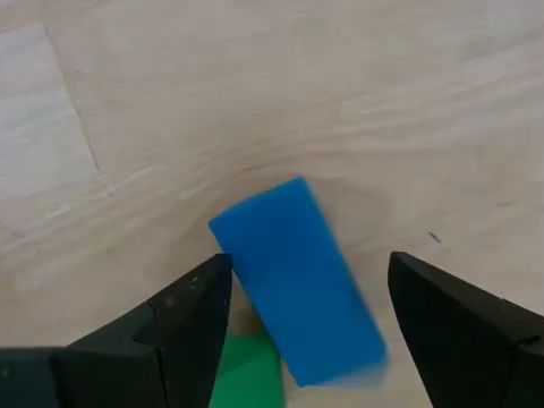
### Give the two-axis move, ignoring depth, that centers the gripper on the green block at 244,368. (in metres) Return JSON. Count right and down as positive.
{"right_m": -0.018, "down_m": 0.024}

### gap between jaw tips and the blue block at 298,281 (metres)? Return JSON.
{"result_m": 0.006}

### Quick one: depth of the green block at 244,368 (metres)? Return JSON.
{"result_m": 0.105}

